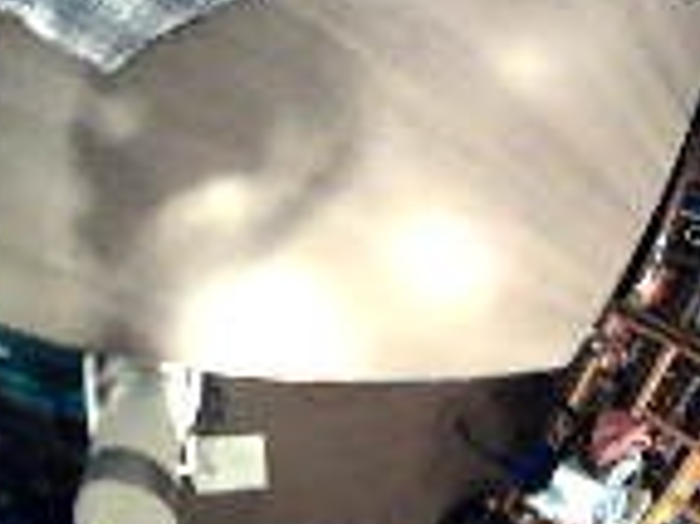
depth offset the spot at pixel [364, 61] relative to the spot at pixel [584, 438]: -89.8cm
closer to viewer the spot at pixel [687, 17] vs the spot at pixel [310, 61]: the spot at pixel [310, 61]
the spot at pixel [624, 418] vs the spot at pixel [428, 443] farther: the spot at pixel [428, 443]
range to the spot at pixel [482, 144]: 34.5cm
